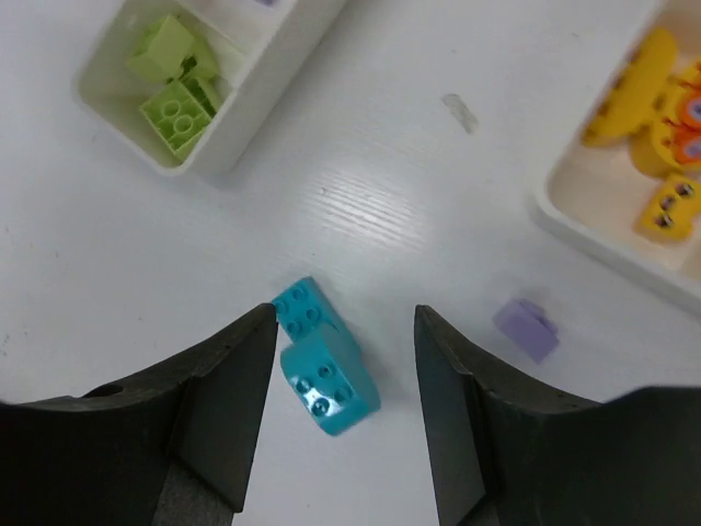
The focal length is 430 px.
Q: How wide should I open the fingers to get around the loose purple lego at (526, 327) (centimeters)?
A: 4.2
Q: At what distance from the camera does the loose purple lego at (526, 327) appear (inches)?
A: 10.1
